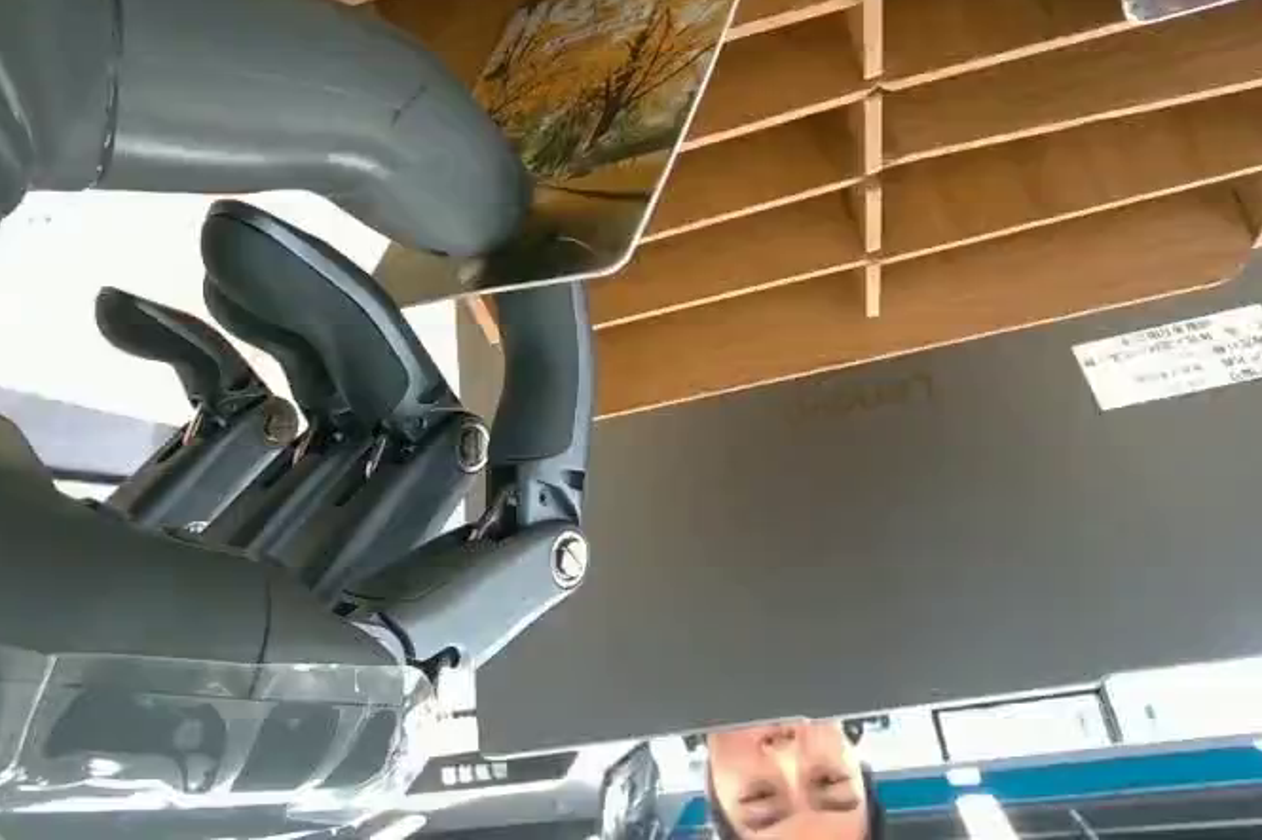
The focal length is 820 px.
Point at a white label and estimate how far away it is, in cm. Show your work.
Position in the image: (1200, 355)
Opposite edges: (1179, 323), (1194, 392)
Apparent span = √((1194 - 1179)² + (392 - 323)²) = 71 px
Physical span ≈ 2.6 cm
Distance = focal length · physical span / apparent span = 820 · 2.6 / 71 = 30.0 cm
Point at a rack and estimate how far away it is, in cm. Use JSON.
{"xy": [982, 139], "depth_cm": 17.4}
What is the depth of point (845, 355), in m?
0.22
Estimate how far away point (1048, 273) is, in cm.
21.0
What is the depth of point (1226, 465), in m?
0.27
